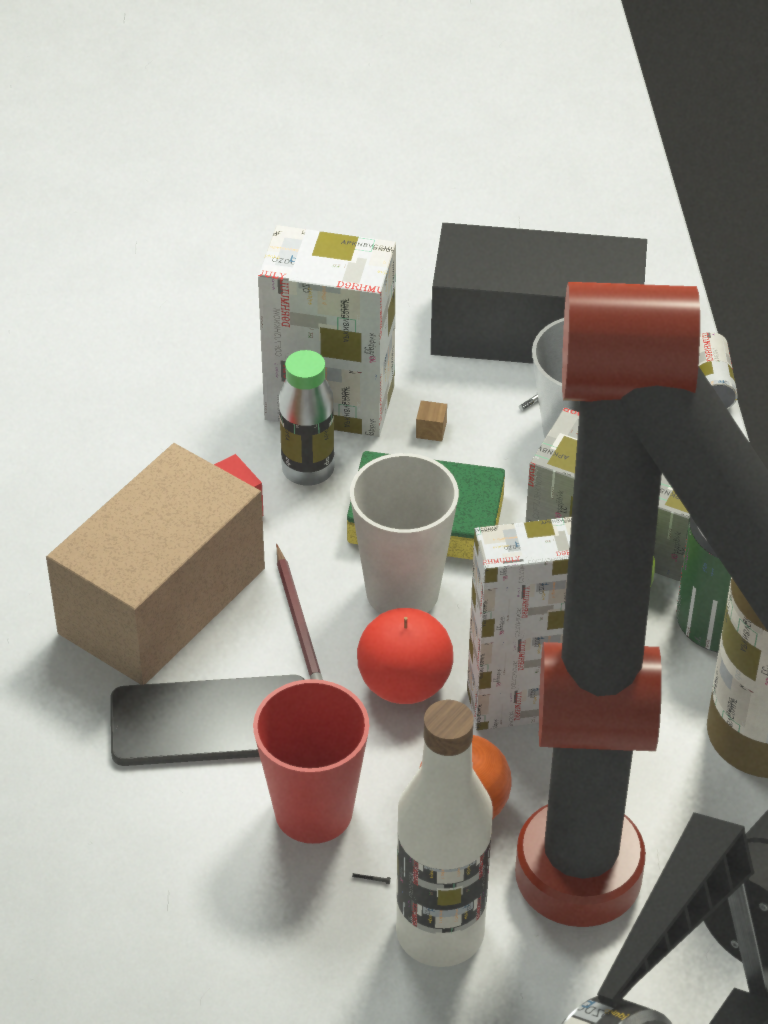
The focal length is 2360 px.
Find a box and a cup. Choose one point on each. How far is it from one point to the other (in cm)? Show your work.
Box: at (514, 617), depth ~ 162.1 cm
Cup: at (312, 740), depth ~ 164.9 cm
Difference in the image plane ~ 16.4 cm
Depth difference = 164.9 - 162.1 = 2.8 cm
Straight-line distance = sqrt(difference in the image plane**2 + depth difference**2) = sqrt(16.4**2 + 2.8**2) = 16.6 cm
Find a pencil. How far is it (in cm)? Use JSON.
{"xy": [298, 616], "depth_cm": 177.2}
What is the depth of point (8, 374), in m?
1.959
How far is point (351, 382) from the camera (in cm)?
187.1
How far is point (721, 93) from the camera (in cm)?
357.0
